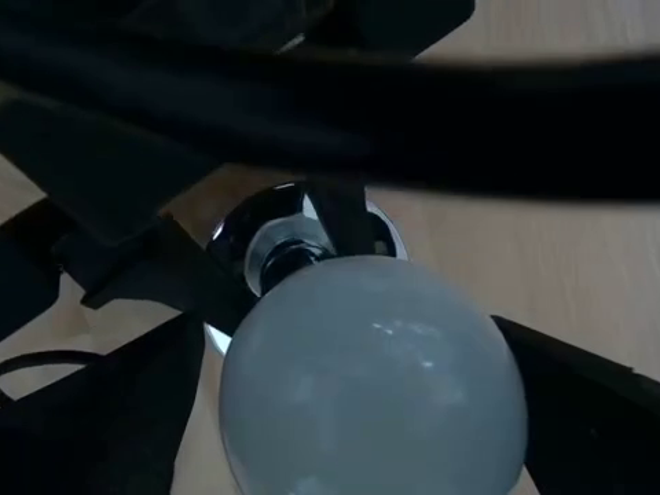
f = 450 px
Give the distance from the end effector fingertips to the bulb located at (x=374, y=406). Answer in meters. 0.037
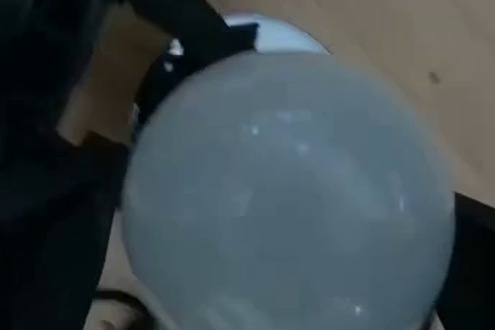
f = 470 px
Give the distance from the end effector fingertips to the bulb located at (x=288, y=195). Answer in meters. 0.033
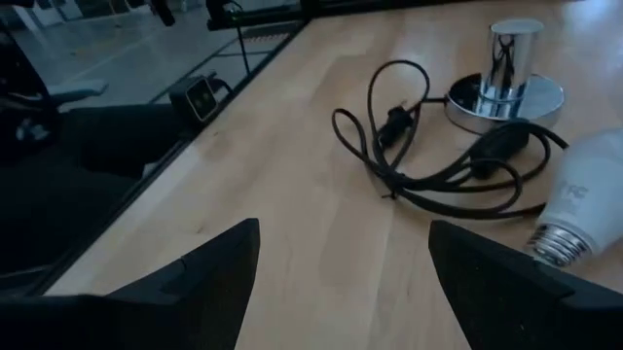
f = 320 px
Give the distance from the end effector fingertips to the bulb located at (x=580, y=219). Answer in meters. 0.139
